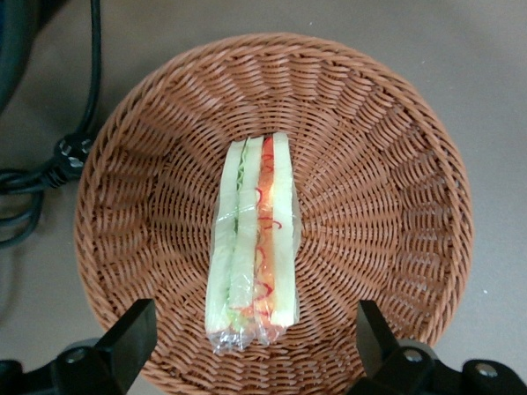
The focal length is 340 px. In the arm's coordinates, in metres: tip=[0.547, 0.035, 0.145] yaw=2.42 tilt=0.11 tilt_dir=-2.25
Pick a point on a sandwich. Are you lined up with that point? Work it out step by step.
Sandwich: at (254, 243)
Where the gripper would land: (261, 289)
Gap right in the image: about -0.005 m
Gap up in the image: about 0.021 m
Image right, in the arm's axes = (cos(yaw), sin(yaw)) = (cos(2.42), sin(2.42)) = (-0.751, 0.661)
Image up, in the arm's axes = (-sin(yaw), cos(yaw)) = (-0.661, -0.751)
Move = gap right * image right + gap up * image up = -0.005 * (-0.751, 0.661) + 0.021 * (-0.661, -0.751) = (-0.010, -0.019) m
Target = tip + move = (0.547, 0.035) + (-0.010, -0.019) = (0.537, 0.016) m
Distance to move = sqrt((-0.010)^2 + (-0.019)^2) = 0.021 m
Lined up (within 0.02 m)? 0.021 >= 0.02, so no
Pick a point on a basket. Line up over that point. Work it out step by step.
Basket: at (387, 182)
Where the gripper would land: (261, 289)
Gap right in the image: about 0.101 m
Gap up in the image: about 0.055 m
Image right, in the arm's axes = (cos(yaw), sin(yaw)) = (cos(2.42), sin(2.42)) = (-0.751, 0.661)
Image up, in the arm's axes = (-sin(yaw), cos(yaw)) = (-0.661, -0.751)
Move = gap right * image right + gap up * image up = 0.101 * (-0.751, 0.661) + 0.055 * (-0.661, -0.751) = (-0.112, 0.025) m
Target = tip + move = (0.547, 0.035) + (-0.112, 0.025) = (0.435, 0.060) m
Distance to move = sqrt((-0.112)^2 + 0.025^2) = 0.115 m
Lined up to begin with (within 0.02 m)? 0.115 >= 0.02, so no
